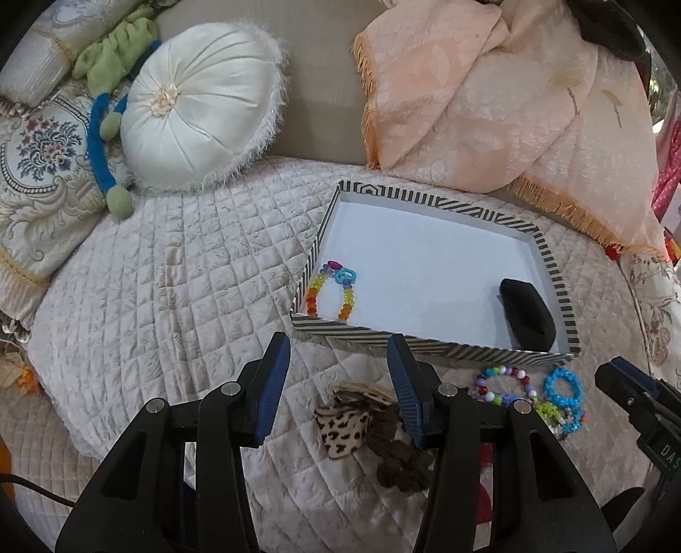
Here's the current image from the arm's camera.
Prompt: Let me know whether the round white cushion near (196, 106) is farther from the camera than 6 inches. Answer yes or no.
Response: Yes

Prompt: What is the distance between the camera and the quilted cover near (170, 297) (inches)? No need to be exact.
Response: 11 inches, roughly.

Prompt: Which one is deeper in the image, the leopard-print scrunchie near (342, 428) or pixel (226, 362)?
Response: Farther: pixel (226, 362)

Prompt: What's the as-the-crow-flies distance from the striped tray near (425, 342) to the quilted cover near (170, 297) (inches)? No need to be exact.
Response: Straight line: 11 inches.

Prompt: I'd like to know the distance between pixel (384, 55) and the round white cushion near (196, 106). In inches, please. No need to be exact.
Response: I'd say 13 inches.

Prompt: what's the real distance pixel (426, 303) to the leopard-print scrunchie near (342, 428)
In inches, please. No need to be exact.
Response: About 6 inches apart.

